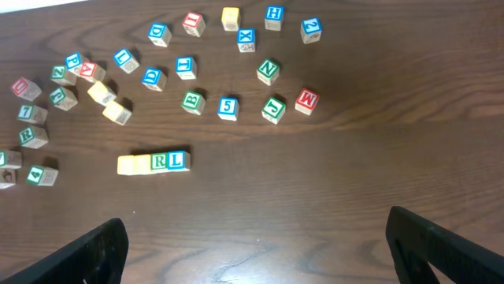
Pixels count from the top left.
* **end effector approach distance the plain yellow block near (142, 160) (centimeters):** 30.9
* **the plain yellow block near (142, 160) side relative to gripper (left/right):** left
